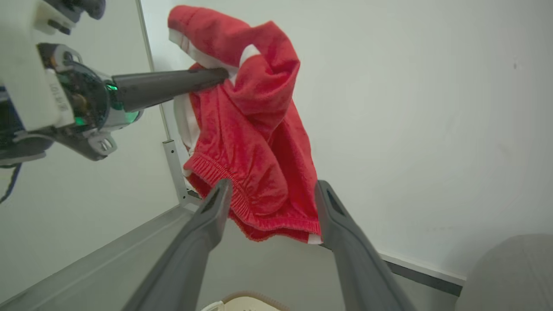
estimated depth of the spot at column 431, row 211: 530 mm.
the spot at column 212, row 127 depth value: 169 mm.
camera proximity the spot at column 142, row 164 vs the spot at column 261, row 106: The spot at column 261, row 106.
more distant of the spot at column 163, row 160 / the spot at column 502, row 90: The spot at column 163, row 160.
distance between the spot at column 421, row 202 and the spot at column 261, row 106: 566 mm.
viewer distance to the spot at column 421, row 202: 536 mm.
